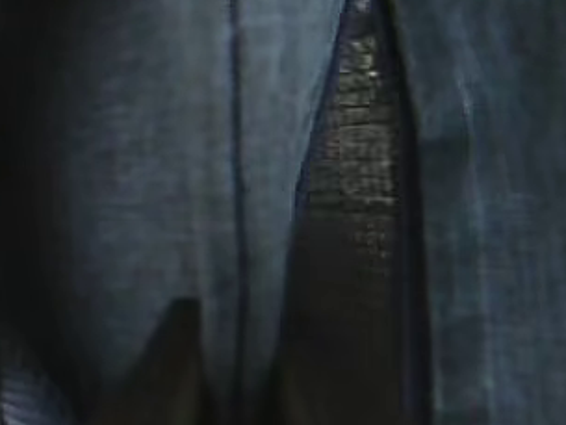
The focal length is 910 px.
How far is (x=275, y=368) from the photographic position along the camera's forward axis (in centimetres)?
9.8

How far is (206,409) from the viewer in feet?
0.310

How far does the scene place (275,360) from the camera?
0.099 meters

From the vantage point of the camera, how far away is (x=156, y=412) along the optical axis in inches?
3.45

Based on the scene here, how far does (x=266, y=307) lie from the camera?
101mm
